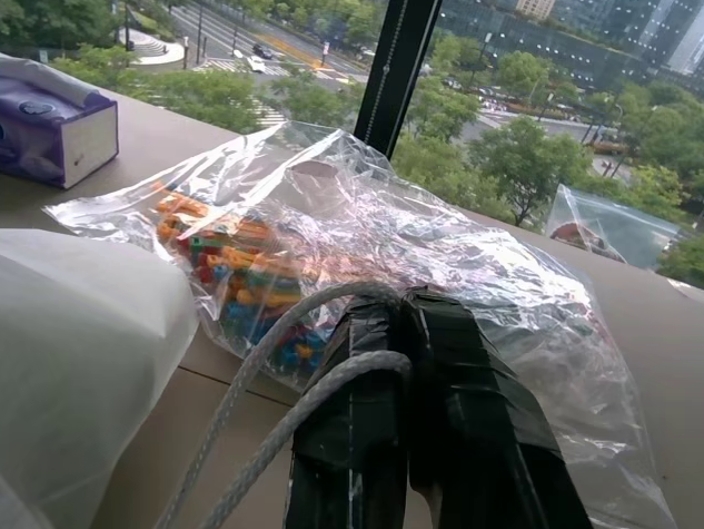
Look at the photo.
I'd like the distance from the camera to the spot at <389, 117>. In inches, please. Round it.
30 inches
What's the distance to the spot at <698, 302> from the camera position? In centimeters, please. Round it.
54 centimeters
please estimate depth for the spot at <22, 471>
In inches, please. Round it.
5 inches
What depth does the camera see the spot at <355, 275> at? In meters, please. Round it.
0.29 meters
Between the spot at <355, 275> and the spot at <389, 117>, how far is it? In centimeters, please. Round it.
53 centimeters
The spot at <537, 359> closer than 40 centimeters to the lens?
yes
